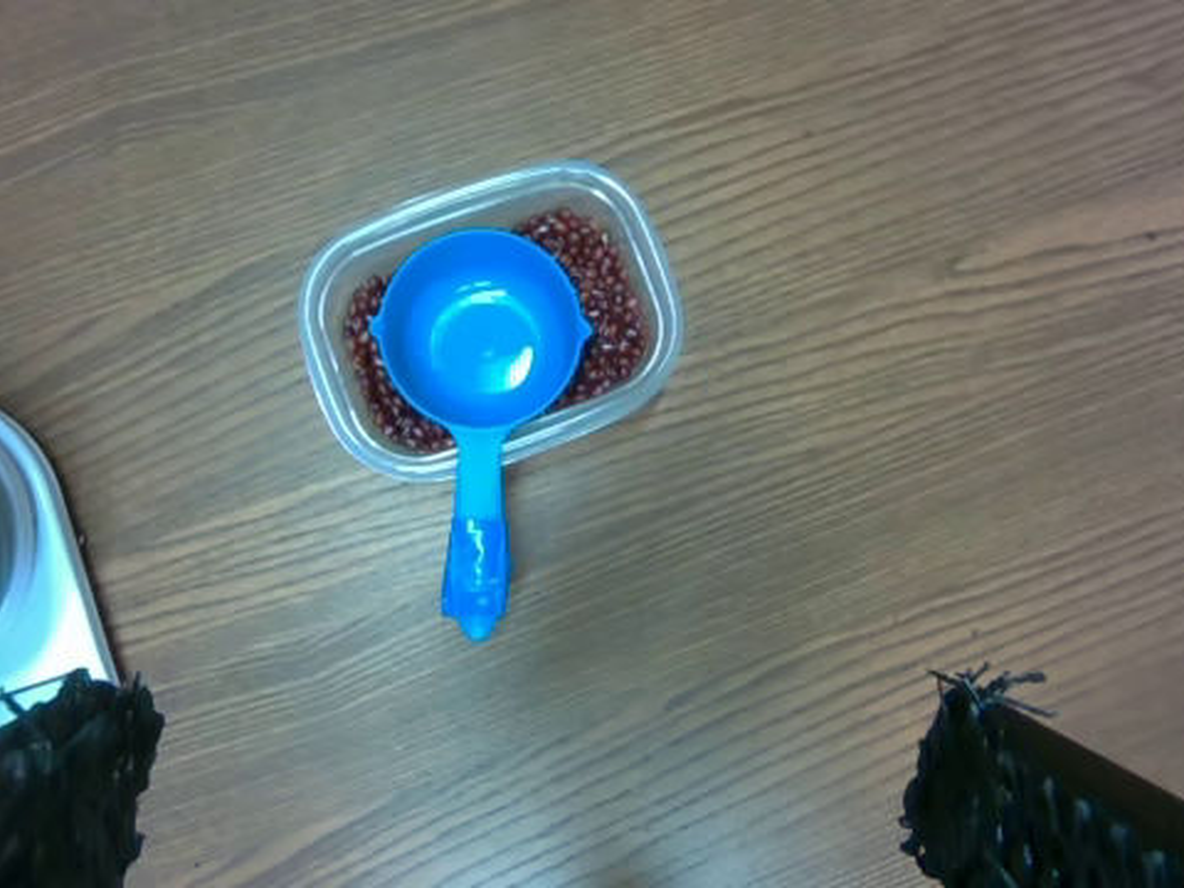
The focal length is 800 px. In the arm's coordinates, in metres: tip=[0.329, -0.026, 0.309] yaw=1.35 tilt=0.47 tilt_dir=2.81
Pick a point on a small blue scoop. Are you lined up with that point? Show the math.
Small blue scoop: at (482, 329)
Where the gripper would land: (513, 548)
Error right in the image ≈ -0.015 m
Error up in the image ≈ 0.099 m
Image right, in the arm's axes = (cos(yaw), sin(yaw)) = (cos(1.35), sin(1.35)) = (0.219, 0.976)
Image up, in the arm's axes = (-sin(yaw), cos(yaw)) = (-0.976, 0.219)
Move = error right · image right + error up · image up = -0.015 · (0.219, 0.976) + 0.099 · (-0.976, 0.219) = (-0.100, 0.007) m
Goal = tip + move = (0.329, -0.026) + (-0.100, 0.007) = (0.229, -0.019) m
Distance to move = √((-0.100)² + 0.007²) = 0.100 m
Lined up (within 0.02 m)? 0.100 ≥ 0.02, so no
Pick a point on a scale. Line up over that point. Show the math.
Scale: at (48, 637)
Where the gripper would land: (513, 548)
Error right in the image ≈ -0.221 m
Error up in the image ≈ -0.049 m
Image right, in the arm's axes = (cos(yaw), sin(yaw)) = (cos(1.35), sin(1.35)) = (0.219, 0.976)
Image up, in the arm's axes = (-sin(yaw), cos(yaw)) = (-0.976, 0.219)
Move = error right · image right + error up · image up = -0.221 · (0.219, 0.976) + (-0.049) · (-0.976, 0.219) = (-0.001, -0.226) m
Goal = tip + move = (0.329, -0.026) + (-0.001, -0.226) = (0.328, -0.252) m
Distance to move = √((-0.001)² + (-0.226)²) = 0.226 m
Lined up already (within 0.02 m)? 0.226 ≥ 0.02, so no
